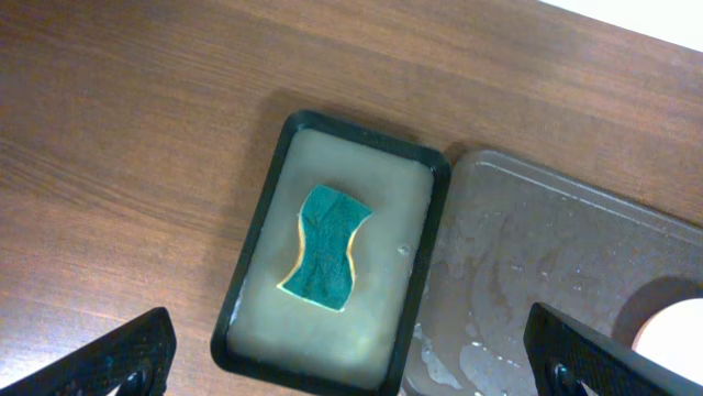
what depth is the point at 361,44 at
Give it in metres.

0.448 metres.

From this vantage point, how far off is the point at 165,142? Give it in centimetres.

39.6 centimetres.

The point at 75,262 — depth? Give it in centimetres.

36.2 centimetres.

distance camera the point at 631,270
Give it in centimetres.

43.4 centimetres.

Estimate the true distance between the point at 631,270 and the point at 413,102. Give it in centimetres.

33.8 centimetres.

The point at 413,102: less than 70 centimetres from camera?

Yes.

